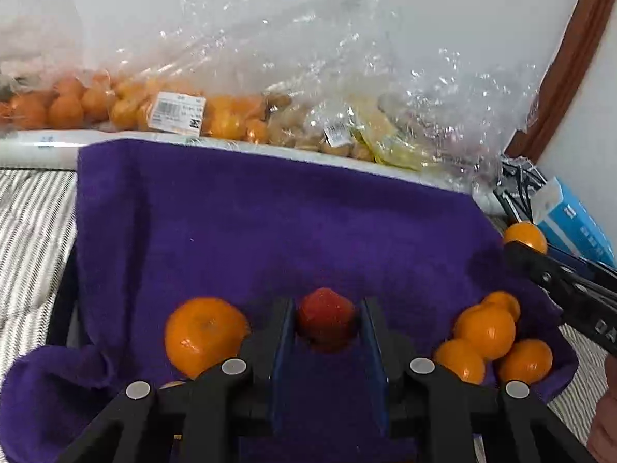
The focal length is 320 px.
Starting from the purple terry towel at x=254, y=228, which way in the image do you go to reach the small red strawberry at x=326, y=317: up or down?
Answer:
Down.
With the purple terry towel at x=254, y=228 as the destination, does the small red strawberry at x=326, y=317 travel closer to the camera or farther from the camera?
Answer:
Farther.
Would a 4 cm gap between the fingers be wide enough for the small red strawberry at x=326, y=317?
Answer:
Yes.
